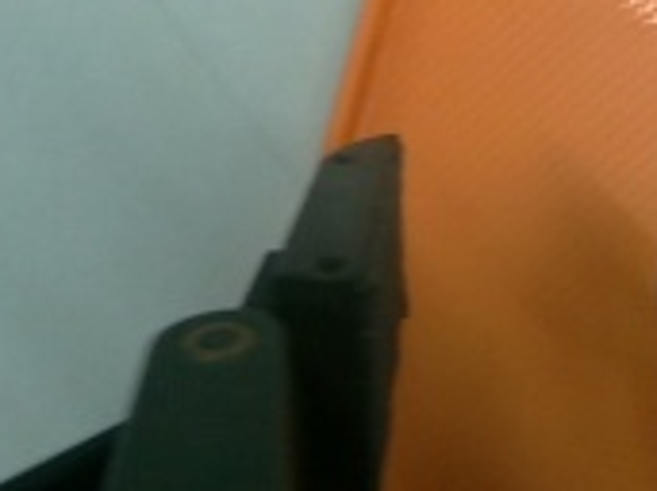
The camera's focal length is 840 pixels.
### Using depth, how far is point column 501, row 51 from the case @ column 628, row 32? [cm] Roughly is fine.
2 cm

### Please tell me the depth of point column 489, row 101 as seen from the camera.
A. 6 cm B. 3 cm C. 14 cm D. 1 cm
C

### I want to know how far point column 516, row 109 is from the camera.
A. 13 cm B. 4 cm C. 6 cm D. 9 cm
A

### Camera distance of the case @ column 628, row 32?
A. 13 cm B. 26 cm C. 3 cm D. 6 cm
A

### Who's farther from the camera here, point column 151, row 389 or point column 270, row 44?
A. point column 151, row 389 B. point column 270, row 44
B

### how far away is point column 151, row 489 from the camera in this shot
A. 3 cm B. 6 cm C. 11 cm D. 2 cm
B

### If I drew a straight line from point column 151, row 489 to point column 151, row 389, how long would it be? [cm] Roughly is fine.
1 cm

